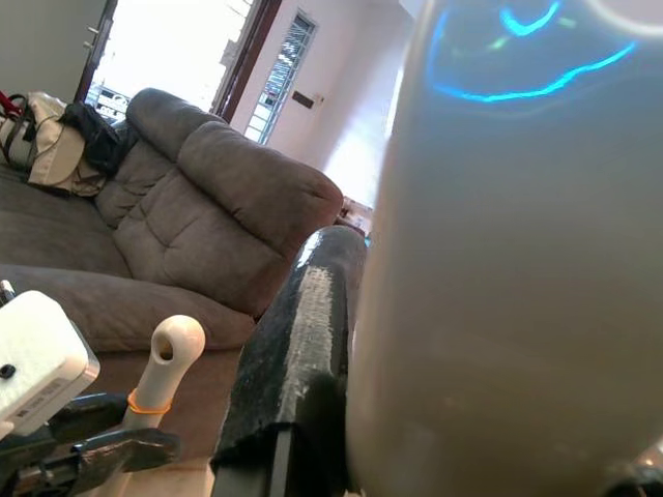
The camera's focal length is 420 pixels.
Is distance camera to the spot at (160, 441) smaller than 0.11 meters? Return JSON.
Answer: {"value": false}
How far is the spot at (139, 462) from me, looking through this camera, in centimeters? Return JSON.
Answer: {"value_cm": 22.6}
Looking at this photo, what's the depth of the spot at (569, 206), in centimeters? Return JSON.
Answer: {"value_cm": 6.2}
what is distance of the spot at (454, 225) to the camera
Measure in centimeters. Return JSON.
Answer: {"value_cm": 6.4}
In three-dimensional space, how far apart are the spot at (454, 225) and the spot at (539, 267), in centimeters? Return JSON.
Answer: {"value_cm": 1.4}
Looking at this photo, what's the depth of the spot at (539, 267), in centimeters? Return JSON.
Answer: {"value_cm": 6.3}
